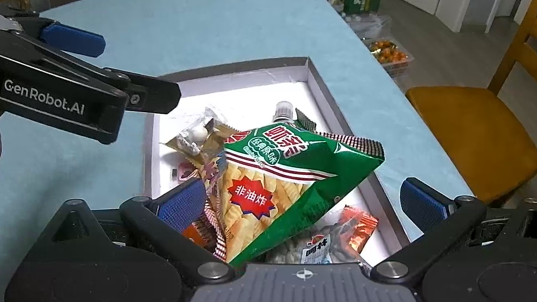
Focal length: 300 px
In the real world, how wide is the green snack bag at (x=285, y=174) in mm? 73mm
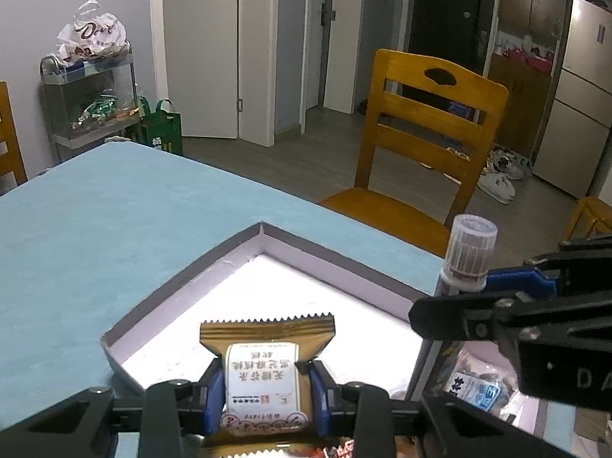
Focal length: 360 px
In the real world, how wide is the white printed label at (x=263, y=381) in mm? 27mm
